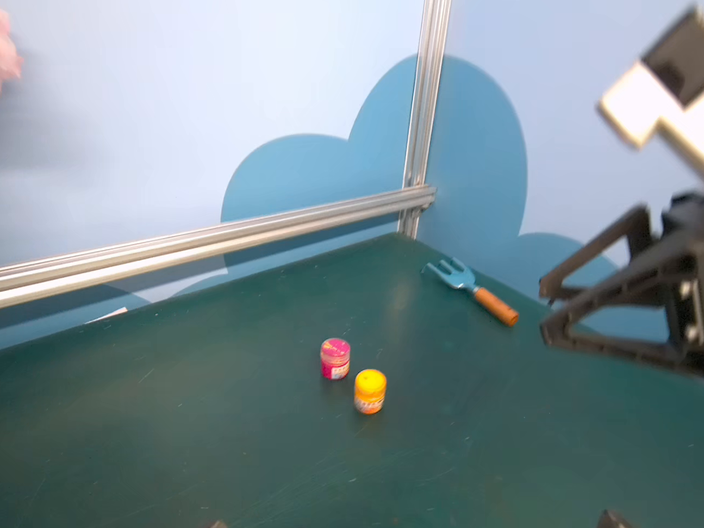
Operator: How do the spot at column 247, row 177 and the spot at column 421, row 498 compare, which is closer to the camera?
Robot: spot at column 421, row 498
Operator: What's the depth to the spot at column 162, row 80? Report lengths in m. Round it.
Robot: 0.47
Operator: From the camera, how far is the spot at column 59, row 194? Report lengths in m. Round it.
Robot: 0.45
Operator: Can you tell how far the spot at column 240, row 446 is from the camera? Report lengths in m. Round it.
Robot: 0.34
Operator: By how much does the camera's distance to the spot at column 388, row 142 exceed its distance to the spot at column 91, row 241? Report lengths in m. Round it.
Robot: 0.22
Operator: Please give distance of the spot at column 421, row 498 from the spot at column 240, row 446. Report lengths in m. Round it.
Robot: 0.17
